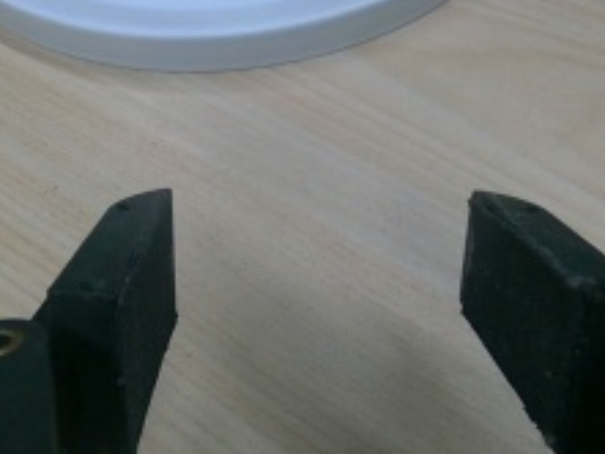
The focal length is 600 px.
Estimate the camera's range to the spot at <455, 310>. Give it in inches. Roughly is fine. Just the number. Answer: 5
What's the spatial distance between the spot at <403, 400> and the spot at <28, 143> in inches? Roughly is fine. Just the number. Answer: 4
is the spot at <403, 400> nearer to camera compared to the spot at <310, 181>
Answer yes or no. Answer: yes
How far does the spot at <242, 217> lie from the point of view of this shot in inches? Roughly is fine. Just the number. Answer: 5
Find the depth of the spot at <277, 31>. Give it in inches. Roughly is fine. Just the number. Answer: 6
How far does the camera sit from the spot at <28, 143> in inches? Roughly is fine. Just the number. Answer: 6
